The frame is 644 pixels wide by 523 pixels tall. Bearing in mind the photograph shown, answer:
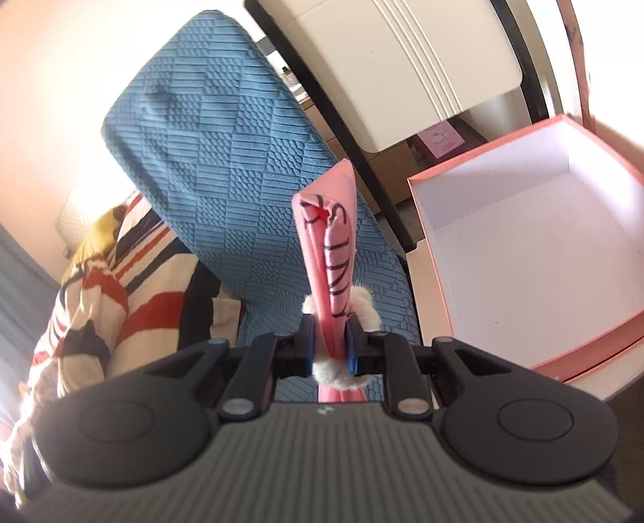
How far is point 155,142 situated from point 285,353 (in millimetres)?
521

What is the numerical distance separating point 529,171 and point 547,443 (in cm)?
50.1

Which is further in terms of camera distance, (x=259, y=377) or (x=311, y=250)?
(x=311, y=250)

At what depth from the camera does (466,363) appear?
0.076 metres

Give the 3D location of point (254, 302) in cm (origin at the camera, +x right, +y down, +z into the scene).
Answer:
(-16.2, 10.2, 64.4)

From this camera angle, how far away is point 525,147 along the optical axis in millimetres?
374

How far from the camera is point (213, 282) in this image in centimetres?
61.8

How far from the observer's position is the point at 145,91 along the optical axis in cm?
40.1

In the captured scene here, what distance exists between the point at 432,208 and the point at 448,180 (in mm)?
54

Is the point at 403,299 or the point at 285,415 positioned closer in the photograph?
the point at 285,415

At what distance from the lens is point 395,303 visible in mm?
459

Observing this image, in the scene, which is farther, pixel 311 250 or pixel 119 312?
pixel 119 312

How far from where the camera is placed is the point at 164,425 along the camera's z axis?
0.048 metres

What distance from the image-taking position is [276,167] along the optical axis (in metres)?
0.484

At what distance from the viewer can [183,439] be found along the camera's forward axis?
0.045m

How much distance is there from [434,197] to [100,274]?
75.4 cm

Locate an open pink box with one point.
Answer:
(535,258)

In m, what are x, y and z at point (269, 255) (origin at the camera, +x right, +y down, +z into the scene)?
(-0.115, -0.001, 0.591)
